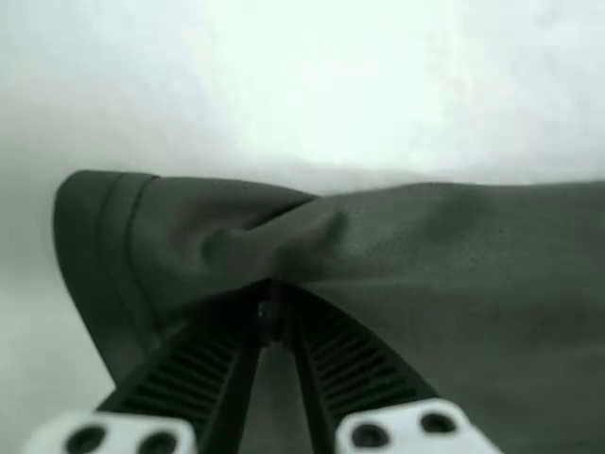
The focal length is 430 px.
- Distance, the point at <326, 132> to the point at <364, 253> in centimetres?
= 3.6
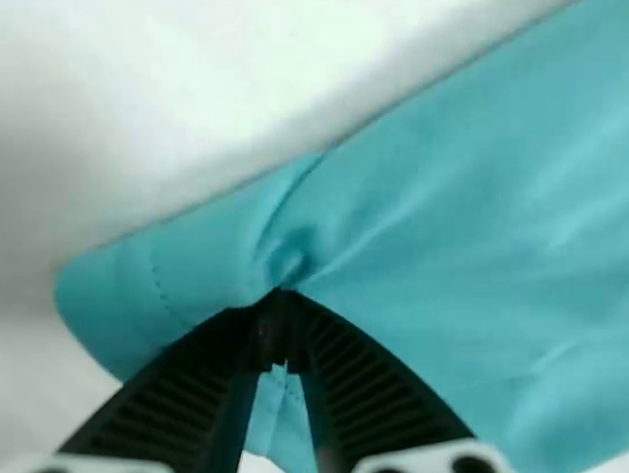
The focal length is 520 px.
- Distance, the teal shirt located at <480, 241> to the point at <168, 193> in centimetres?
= 7.4
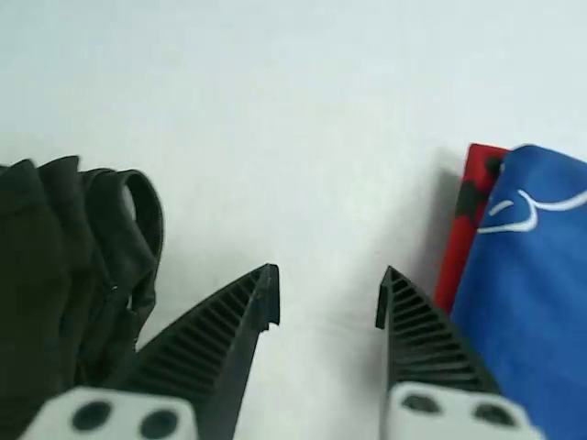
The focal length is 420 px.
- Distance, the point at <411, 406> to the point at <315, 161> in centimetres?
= 15.7
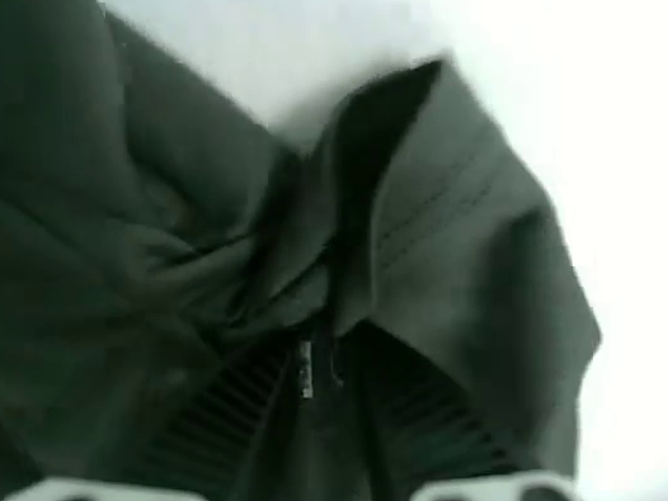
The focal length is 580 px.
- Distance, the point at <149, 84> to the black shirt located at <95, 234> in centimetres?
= 3.5
